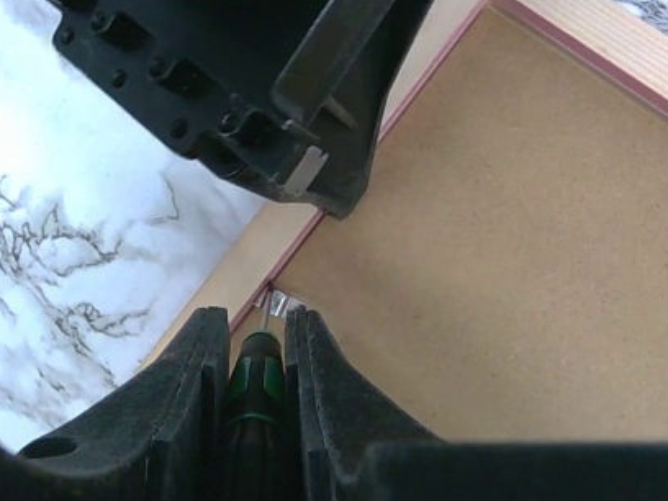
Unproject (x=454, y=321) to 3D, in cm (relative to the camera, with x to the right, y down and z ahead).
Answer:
(3.7, 2.2, 20.4)

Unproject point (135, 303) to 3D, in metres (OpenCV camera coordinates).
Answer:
(-0.071, 0.019, 0.224)

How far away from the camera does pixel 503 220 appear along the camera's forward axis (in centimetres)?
20.3

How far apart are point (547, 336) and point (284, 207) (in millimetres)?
90

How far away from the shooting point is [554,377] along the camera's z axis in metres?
0.200

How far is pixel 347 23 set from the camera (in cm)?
10.3

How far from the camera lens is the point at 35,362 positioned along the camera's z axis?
227 millimetres

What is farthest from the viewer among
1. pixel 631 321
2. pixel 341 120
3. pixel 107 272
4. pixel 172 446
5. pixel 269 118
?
pixel 107 272

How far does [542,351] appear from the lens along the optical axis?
0.659ft

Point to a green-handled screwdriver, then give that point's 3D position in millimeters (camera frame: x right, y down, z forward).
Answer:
[252,393], at (-15, 26, 116)

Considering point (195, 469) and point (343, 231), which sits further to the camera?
point (343, 231)

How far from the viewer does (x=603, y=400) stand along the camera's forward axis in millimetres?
199

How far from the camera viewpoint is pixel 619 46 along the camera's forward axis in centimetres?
19.8

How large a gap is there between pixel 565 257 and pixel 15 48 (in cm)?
20.9

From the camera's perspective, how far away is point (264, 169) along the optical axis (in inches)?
4.18

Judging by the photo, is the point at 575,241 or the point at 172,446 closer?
the point at 172,446

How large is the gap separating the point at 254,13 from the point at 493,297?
12.7cm

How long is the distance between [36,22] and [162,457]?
21.9cm
